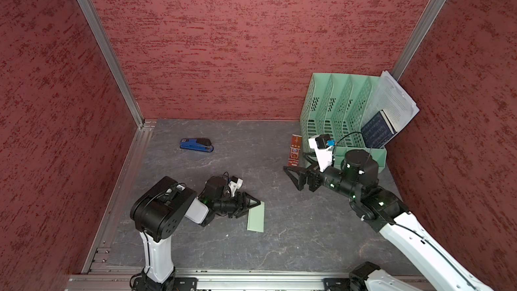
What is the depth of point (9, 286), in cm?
57.4
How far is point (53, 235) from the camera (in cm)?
70.6
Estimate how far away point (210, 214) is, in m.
0.763
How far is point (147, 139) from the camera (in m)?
1.174
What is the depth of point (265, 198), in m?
0.962
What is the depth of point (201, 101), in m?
1.180
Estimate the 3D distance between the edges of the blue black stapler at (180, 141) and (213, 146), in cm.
15.4
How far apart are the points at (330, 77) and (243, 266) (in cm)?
84.5
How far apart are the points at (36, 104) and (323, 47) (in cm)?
97.6
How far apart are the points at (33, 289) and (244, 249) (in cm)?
59.7
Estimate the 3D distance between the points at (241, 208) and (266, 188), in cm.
20.2
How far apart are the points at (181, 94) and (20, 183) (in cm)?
69.9
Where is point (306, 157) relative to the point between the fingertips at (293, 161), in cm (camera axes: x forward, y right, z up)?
2.1, 4.3, 1.1
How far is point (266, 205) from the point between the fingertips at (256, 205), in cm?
5.0
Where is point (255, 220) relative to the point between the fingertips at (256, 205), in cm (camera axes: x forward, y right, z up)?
-2.4, -0.5, -4.9
